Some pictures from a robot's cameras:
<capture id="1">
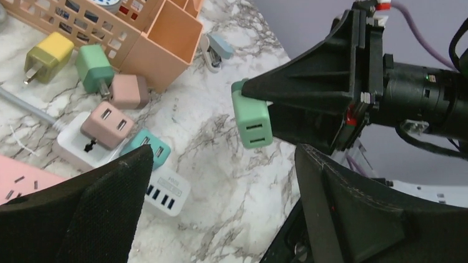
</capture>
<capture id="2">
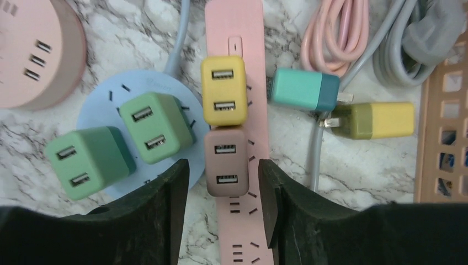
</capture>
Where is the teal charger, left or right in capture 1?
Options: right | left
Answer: left
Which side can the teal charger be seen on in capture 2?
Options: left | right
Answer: right
